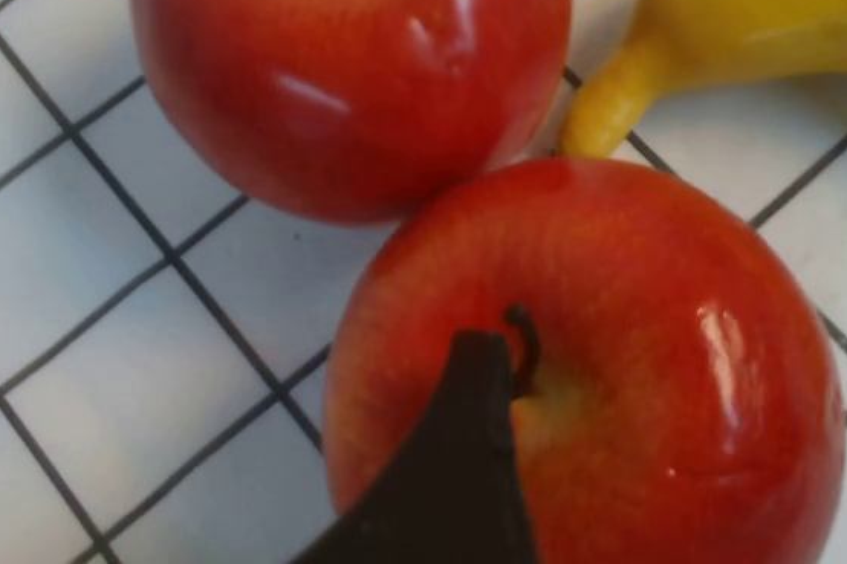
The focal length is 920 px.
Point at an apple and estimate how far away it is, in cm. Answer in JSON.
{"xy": [352, 5], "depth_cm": 14.0}
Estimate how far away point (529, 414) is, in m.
0.126
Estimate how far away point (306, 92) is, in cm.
14.2
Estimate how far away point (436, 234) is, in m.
0.139
